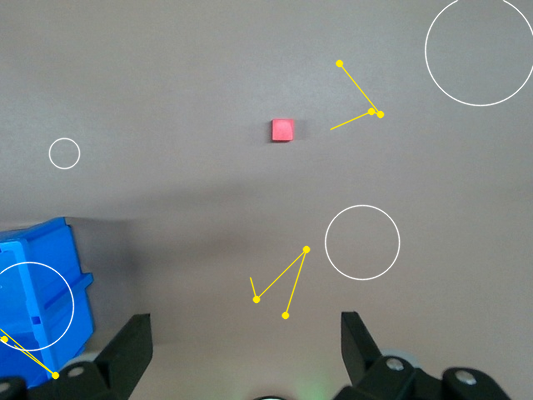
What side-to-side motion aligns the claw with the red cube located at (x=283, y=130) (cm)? right: 4.0
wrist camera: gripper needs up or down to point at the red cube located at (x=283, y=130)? up
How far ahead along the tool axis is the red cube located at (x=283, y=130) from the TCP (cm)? 39.5
